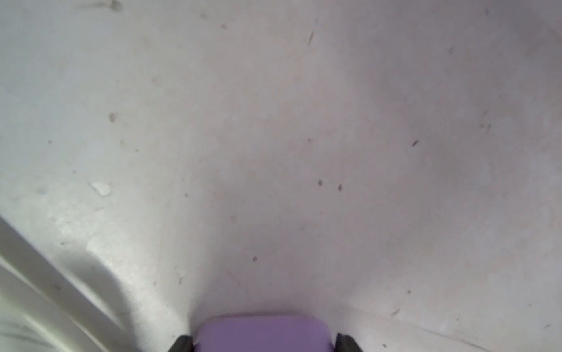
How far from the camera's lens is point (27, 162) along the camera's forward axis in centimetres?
6.6

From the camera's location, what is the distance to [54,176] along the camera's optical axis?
0.068m

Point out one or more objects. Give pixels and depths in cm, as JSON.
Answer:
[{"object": "marble table", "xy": [304, 126], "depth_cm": 8.1}]

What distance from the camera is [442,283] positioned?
0.375 feet

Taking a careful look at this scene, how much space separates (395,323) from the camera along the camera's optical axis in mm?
116

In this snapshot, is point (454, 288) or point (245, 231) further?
point (454, 288)

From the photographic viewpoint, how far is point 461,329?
0.127 m

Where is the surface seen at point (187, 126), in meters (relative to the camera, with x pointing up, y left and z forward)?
(0.012, 0.025, 0.073)

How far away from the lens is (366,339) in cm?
11.5

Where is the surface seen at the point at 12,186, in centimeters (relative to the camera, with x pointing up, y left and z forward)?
(-0.3, 7.0, 6.7)

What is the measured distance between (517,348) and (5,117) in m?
0.227

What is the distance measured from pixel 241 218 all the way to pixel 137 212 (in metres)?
0.031

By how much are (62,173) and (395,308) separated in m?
0.126

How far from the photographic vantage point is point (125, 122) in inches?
2.72

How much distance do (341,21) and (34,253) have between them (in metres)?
0.104

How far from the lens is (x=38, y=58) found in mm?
61

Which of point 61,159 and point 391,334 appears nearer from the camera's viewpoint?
point 61,159
